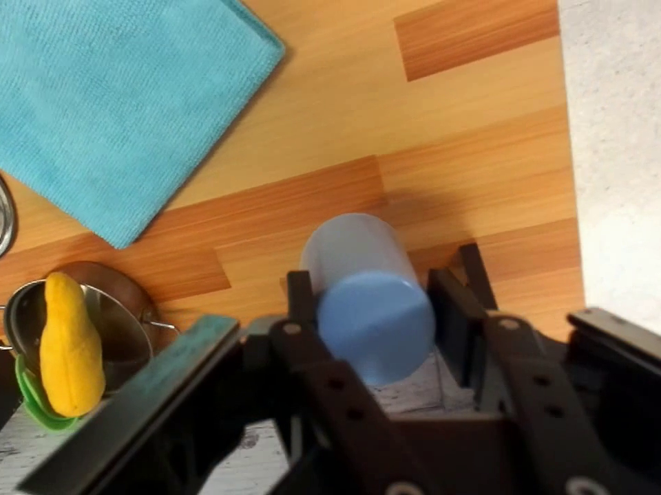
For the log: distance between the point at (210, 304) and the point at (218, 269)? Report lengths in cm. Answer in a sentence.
The distance is about 3.0 cm.
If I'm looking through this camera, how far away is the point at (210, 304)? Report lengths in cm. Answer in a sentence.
I'd estimate 32.8 cm.
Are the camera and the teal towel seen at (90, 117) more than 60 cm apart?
No
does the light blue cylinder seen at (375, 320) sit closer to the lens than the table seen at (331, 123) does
Yes
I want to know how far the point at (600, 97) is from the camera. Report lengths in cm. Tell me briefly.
Depth: 80.1 cm.
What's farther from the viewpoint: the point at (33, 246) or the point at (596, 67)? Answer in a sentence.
The point at (596, 67) is the farther one.
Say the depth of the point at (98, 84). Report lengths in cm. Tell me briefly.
Around 24.9 cm.
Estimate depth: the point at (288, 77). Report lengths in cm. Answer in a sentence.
I'd estimate 25.3 cm.
